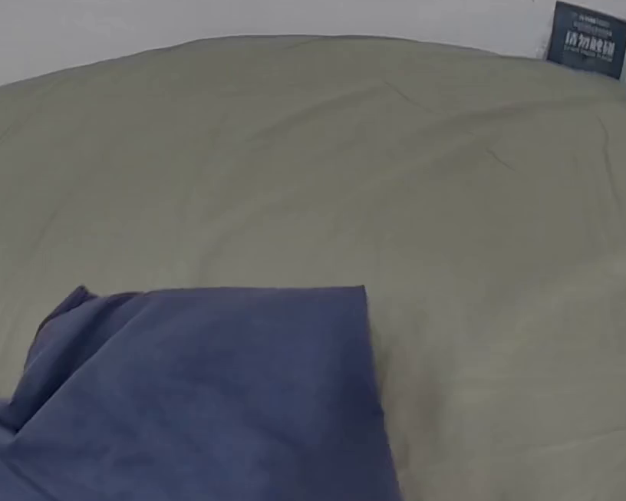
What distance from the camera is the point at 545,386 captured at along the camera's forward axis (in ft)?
0.577

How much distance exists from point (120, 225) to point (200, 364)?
5.97 inches

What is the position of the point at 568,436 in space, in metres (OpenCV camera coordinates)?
(0.112, 0.077, 0.155)

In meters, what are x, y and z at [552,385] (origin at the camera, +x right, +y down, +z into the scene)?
(0.112, 0.059, 0.176)

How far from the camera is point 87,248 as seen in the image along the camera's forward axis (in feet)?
0.895

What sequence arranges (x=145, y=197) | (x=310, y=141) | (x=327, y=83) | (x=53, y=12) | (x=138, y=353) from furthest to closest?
1. (x=53, y=12)
2. (x=327, y=83)
3. (x=310, y=141)
4. (x=145, y=197)
5. (x=138, y=353)

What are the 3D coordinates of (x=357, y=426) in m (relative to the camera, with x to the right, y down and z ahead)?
(0.017, 0.069, 0.162)

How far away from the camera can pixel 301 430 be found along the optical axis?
16.2 cm

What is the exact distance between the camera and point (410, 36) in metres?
0.811

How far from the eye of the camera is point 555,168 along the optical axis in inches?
13.11

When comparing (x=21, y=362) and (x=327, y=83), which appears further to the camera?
(x=327, y=83)

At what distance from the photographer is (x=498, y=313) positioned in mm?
211

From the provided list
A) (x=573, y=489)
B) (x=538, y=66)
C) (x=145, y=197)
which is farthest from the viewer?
(x=538, y=66)

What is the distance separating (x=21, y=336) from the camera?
0.711 feet

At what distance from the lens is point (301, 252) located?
254mm

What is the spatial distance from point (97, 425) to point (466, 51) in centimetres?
77.2

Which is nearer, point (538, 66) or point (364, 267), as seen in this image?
point (364, 267)

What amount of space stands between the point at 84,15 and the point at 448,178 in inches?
36.81

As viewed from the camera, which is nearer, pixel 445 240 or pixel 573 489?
pixel 573 489

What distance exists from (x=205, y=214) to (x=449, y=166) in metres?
0.185

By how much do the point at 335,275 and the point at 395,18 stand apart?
750mm

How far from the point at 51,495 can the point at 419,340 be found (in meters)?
0.187

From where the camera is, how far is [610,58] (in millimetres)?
746
